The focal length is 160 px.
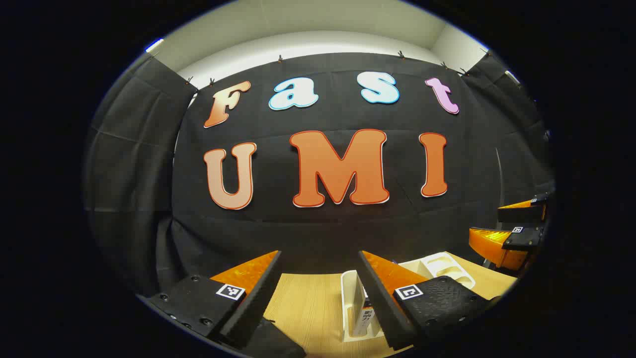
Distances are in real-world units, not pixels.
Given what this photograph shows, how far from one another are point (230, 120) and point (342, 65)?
2.152ft

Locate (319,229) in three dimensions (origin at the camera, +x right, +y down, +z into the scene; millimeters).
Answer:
(10, 223, 631)

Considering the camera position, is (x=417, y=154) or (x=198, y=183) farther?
(x=198, y=183)

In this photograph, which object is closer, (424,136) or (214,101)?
(424,136)

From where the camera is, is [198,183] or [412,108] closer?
[412,108]

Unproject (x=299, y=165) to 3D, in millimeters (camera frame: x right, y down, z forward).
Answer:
(-69, -73, 624)

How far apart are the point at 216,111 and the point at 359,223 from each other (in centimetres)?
97.1

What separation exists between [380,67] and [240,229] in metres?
1.153

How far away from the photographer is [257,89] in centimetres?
65.5

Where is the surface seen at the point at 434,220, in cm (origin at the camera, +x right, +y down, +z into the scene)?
(51.5, 19.0, 54.5)

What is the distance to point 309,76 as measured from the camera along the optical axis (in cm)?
62.6

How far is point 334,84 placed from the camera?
607mm

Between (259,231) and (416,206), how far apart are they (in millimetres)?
692

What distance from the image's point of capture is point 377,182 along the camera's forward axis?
58.5cm

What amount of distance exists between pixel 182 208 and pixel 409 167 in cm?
121.1

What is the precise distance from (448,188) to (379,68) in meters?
0.733

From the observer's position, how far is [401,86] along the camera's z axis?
0.538 meters

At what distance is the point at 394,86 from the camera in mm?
546

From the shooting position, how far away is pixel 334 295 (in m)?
0.470

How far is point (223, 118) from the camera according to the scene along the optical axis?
668mm

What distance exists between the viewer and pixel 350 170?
59.6cm
